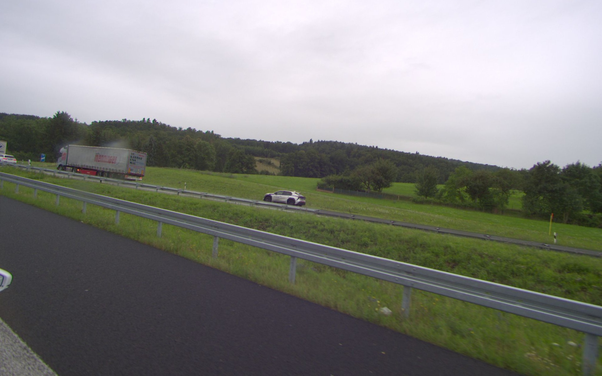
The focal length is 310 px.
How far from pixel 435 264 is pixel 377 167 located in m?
51.0

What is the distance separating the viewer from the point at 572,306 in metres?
5.82

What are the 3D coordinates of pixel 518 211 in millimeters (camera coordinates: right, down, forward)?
(41034, 2856, 58735)

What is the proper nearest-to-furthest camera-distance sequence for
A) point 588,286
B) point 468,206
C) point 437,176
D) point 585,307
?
1. point 585,307
2. point 588,286
3. point 468,206
4. point 437,176

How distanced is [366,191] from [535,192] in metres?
28.6

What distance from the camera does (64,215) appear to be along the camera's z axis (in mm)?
9561

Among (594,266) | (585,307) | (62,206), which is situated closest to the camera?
(585,307)

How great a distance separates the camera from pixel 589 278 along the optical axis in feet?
21.2

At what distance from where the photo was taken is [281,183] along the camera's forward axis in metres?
57.0

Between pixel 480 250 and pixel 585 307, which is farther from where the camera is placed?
pixel 480 250

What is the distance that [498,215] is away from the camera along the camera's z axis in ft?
154

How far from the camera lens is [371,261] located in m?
7.91

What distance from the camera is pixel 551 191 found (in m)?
52.1

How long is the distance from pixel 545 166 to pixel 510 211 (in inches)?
380

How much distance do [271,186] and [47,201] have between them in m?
37.1

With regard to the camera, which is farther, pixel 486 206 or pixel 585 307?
pixel 486 206

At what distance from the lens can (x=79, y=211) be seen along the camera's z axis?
31.2 feet

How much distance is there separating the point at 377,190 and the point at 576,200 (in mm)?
31129

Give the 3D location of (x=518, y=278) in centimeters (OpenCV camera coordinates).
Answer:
(467, 171, 670)

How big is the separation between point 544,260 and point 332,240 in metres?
5.16

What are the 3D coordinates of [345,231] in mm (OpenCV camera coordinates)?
(1286, 1029, 9334)

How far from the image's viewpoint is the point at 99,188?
1585cm

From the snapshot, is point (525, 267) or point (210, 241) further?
point (210, 241)
